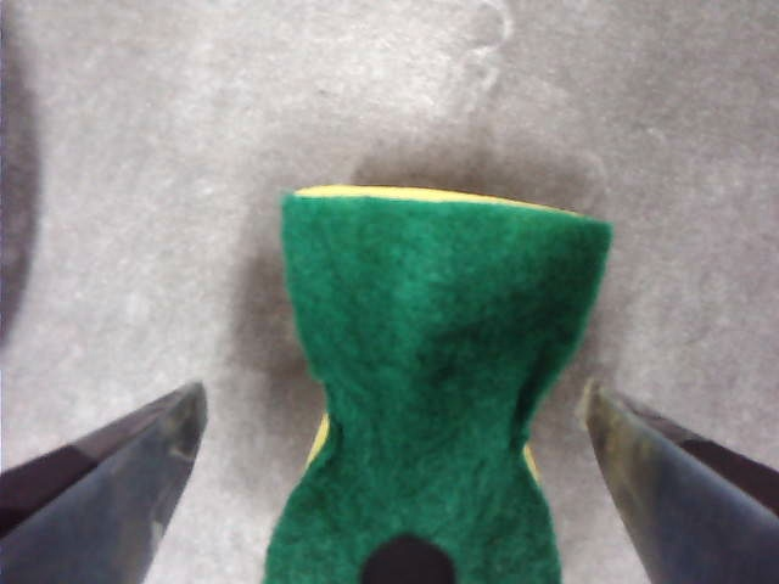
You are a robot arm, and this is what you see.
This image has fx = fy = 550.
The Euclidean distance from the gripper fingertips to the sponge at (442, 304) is 4.0 centimetres.
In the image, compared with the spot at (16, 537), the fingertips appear higher.
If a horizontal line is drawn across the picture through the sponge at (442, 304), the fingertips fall below it.
